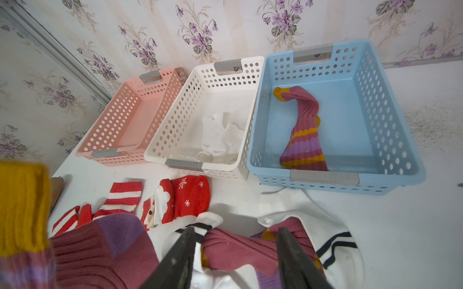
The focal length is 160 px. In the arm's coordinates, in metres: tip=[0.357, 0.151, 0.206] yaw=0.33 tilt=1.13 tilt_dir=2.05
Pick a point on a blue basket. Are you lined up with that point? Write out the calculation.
Blue basket: pixel (369, 147)
Where the gripper would land if it went straight down: (267, 257)
Gap right in the image ≈ 0.195 m
Gap up in the image ≈ 0.157 m
Image right, in the arm's axes = (cos(yaw), sin(yaw)) = (cos(0.33), sin(0.33)) = (0.946, 0.324)
Image up, in the arm's axes = (-sin(yaw), cos(yaw)) = (-0.324, 0.946)
Move = gap right × image right + gap up × image up = 0.195 × (0.946, 0.324) + 0.157 × (-0.324, 0.946) = (0.134, 0.212) m
Target = tip + move = (0.357, 0.151) + (0.134, 0.212) = (0.491, 0.363) m
Length of the move = √(0.134² + 0.212²) = 0.251 m
Lined up (within 0.02 m)? 0.251 ≥ 0.02, so no
